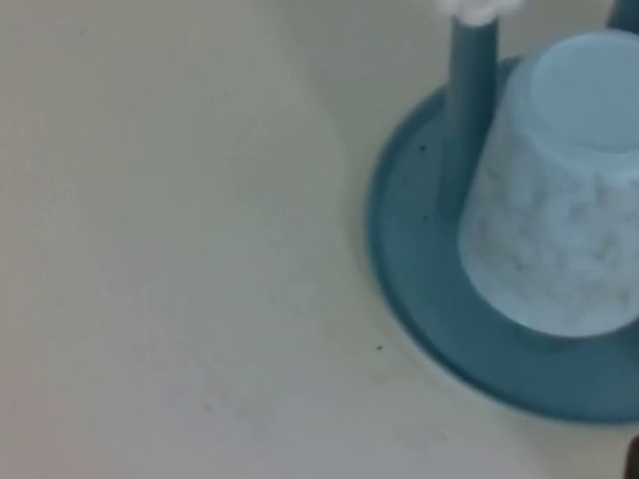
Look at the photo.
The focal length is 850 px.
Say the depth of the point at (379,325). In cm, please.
38.1 centimeters
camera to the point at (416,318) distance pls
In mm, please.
378 millimeters
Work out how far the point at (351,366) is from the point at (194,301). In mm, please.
80 millimeters
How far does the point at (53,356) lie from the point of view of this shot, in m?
0.388 meters
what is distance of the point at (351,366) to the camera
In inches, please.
14.6 inches
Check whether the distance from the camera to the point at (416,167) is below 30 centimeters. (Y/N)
N
